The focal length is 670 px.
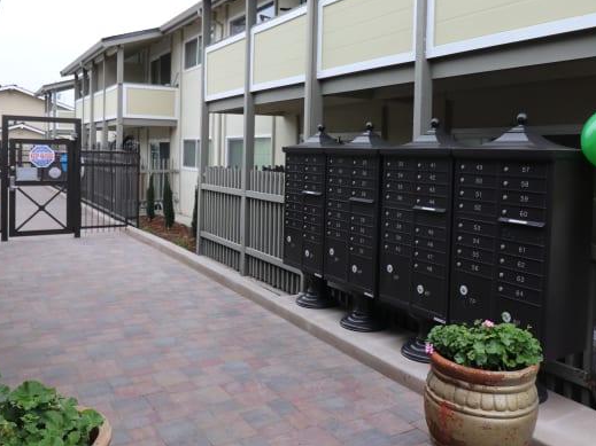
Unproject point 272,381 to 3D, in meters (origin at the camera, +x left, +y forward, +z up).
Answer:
(0.20, 5.57, -1.31)

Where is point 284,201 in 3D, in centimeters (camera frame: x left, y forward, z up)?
(16, 843, 27)

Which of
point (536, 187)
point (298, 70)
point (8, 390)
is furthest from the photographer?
point (298, 70)

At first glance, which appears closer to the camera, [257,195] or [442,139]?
[442,139]

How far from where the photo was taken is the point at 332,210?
23.2 feet

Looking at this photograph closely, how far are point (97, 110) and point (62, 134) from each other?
7.90m

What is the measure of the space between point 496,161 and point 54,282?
23.0ft

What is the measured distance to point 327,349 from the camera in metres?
6.50

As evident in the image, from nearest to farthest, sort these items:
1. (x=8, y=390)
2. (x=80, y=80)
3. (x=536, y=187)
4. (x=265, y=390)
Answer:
1. (x=8, y=390)
2. (x=536, y=187)
3. (x=265, y=390)
4. (x=80, y=80)

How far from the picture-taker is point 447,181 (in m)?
5.36

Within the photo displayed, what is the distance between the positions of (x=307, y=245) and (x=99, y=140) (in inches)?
857

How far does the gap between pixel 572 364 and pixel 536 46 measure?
2458 mm

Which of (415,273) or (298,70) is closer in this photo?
(415,273)

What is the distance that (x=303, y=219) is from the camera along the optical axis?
763 centimetres

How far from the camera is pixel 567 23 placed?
4.71 m

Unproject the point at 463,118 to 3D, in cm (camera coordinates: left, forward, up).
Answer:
(-231, 922, 146)

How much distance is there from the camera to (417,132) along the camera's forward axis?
6.25 m

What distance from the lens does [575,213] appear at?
14.8 feet

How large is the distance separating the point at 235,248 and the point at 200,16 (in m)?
9.16

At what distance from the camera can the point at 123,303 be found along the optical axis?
8.44 meters

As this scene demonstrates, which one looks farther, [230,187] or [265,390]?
[230,187]

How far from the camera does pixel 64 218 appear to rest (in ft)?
62.8

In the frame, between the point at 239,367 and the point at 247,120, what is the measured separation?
485 cm
